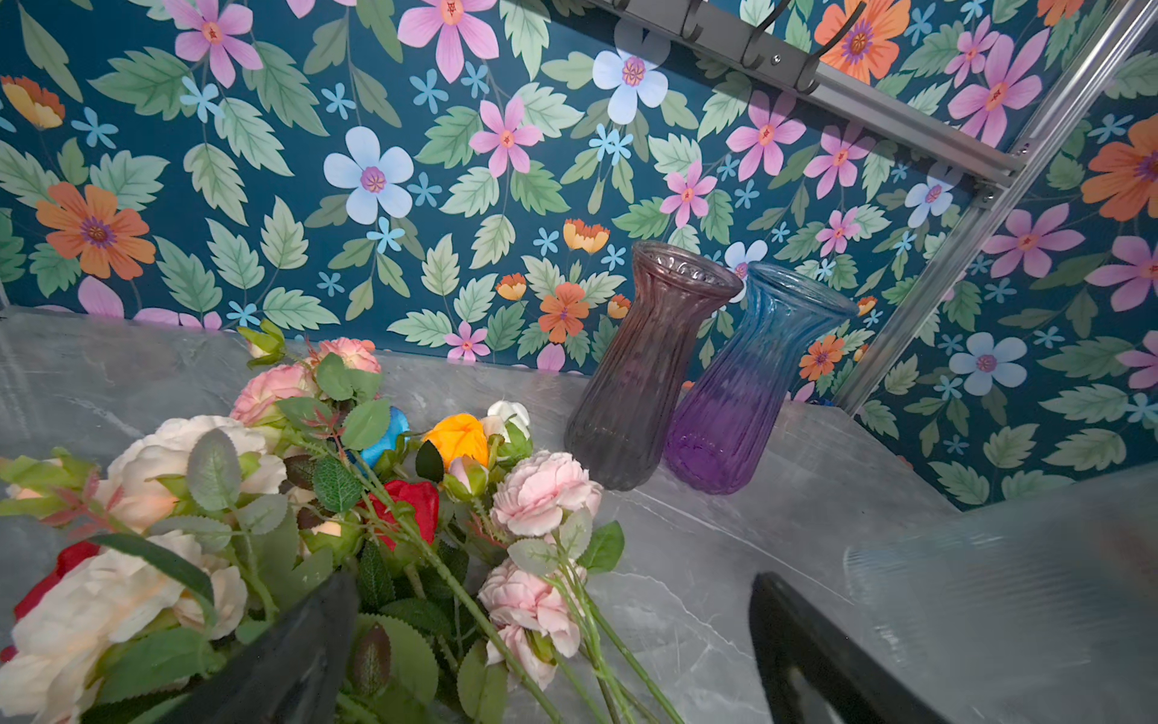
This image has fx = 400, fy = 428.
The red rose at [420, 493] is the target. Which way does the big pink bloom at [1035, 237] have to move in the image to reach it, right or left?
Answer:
Left.
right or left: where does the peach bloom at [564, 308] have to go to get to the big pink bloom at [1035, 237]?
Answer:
Right.
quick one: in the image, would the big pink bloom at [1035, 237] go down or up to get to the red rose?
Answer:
Down.
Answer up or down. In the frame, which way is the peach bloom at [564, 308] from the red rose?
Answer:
Up.
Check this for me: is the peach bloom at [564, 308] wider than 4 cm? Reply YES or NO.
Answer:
YES.
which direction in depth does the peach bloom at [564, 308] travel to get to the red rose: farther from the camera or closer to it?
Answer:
Closer.
